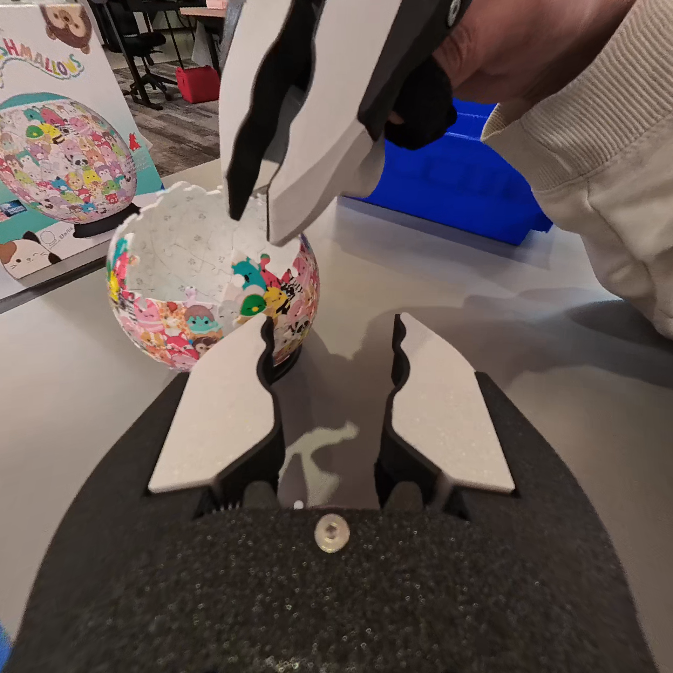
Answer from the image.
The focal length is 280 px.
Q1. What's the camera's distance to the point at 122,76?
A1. Somewhere near 3.687 meters.

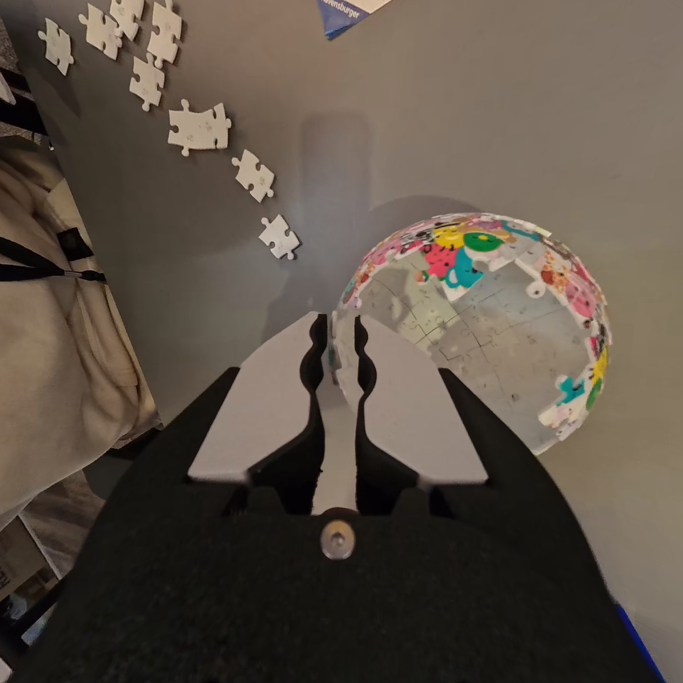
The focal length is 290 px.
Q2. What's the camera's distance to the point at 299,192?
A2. Somewhere near 0.225 meters.

